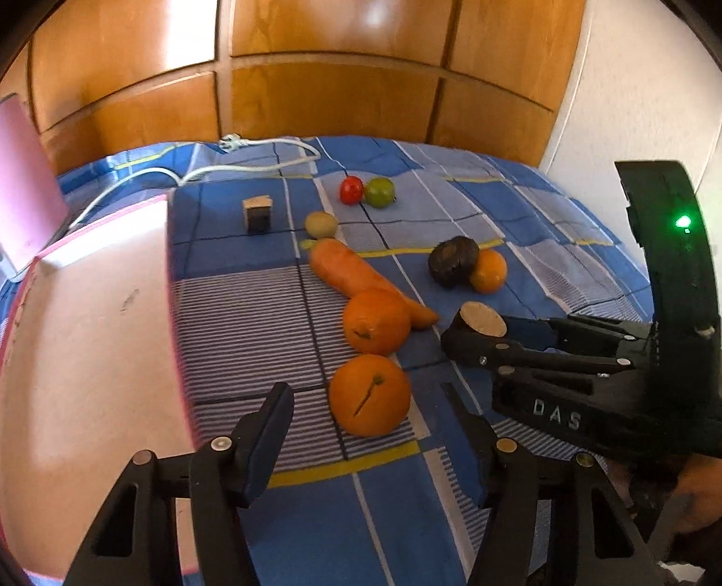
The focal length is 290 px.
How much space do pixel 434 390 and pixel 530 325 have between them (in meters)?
0.07

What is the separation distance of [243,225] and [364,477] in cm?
23.0

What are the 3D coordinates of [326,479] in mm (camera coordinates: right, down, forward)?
(-16, 88, 113)

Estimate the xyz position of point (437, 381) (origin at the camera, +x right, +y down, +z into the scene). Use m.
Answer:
(0.045, 0.052, 0.158)

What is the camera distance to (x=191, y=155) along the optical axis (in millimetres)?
337

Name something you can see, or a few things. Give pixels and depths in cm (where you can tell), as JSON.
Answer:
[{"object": "carrot", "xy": [356, 272], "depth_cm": 18.8}, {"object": "pink tray", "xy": [87, 337]}, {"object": "blue checked cloth", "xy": [254, 314], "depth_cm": 17.9}, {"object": "stem", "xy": [370, 395], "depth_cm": 11.9}]

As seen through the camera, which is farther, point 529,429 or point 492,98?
point 492,98

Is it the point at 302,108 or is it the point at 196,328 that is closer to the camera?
the point at 196,328

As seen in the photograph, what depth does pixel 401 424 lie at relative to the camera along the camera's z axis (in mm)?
137

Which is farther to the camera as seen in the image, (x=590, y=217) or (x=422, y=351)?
(x=590, y=217)

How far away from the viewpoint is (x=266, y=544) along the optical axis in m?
0.09

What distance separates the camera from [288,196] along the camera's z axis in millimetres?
285

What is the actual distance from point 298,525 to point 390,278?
0.18m

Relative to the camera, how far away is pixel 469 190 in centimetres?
36.6

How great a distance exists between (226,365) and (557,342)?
20.0 centimetres

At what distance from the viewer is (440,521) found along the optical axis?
0.10 metres

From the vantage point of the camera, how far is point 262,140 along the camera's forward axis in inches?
15.27

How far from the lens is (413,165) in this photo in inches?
14.87
